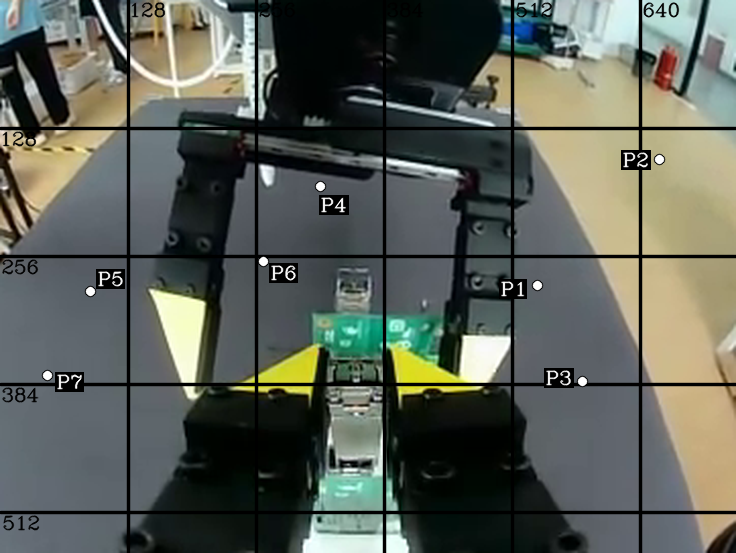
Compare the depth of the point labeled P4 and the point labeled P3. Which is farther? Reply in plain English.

The point labeled P4, it's more distant.

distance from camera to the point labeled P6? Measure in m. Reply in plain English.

Close to 0.417 m.

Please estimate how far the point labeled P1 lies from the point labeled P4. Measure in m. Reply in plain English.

I get 0.276 m.

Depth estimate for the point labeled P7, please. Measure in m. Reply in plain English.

That's 0.294 m.

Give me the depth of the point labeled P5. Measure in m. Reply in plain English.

The camera is 0.366 m from the point labeled P5.

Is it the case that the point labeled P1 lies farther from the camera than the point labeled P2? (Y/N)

N

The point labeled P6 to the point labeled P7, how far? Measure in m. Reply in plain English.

roughly 0.242 m

